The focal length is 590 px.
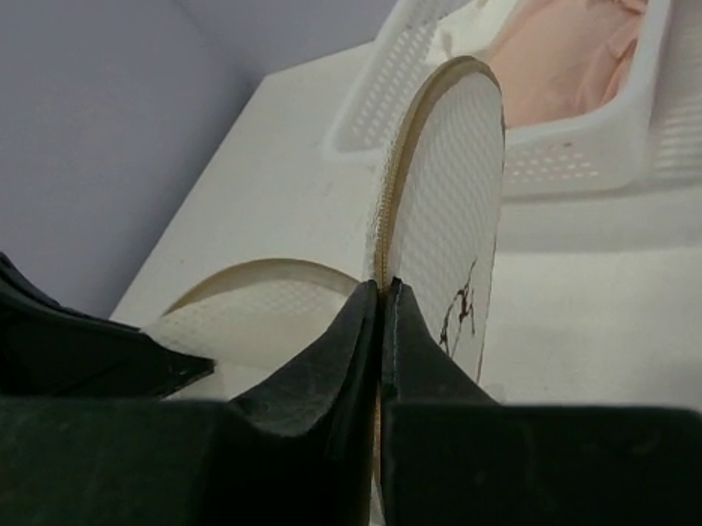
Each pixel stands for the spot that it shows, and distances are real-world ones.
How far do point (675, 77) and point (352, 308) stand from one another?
16.83 inches

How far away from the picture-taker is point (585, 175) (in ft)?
1.281

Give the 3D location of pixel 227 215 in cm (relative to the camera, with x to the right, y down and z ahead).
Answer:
(-15.3, -6.0, 75.4)

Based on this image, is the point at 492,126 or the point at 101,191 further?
the point at 101,191

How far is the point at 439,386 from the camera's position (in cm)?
8.5

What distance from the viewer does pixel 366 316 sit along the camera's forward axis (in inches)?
4.74

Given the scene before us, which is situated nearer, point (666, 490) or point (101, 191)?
point (666, 490)

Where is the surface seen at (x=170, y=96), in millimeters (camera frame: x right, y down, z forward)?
(-267, -248, 892)

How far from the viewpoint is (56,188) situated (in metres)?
0.779

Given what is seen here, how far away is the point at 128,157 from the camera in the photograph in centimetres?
84.5

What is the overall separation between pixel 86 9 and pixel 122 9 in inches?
2.03

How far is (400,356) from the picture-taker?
9.8 centimetres

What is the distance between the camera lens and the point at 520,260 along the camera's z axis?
1.410 ft

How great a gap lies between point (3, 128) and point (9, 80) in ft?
0.199

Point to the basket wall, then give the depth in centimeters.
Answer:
[574, 155], 36.3 centimeters

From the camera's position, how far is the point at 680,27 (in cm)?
46.0

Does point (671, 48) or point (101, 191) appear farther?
point (101, 191)
